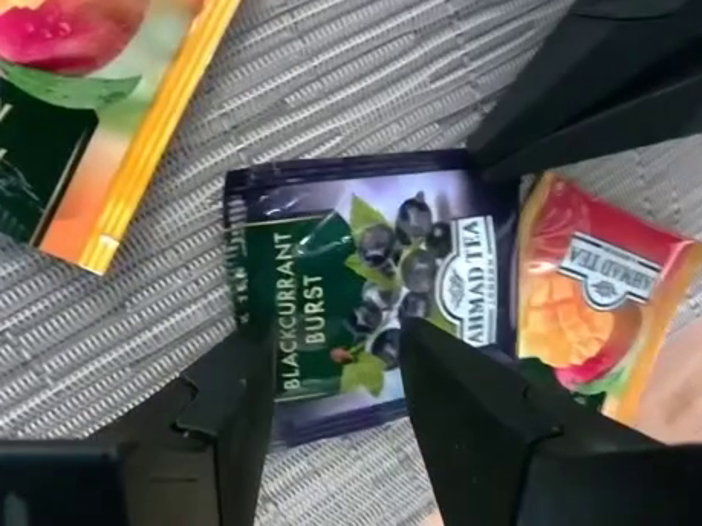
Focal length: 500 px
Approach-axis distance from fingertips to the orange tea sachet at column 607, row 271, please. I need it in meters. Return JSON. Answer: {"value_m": 0.034}
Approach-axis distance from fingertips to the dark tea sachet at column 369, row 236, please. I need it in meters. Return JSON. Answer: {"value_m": 0.010}
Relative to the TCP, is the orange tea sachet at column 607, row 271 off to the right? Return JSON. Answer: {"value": true}
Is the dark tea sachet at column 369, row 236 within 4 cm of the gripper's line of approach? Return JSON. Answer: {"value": true}
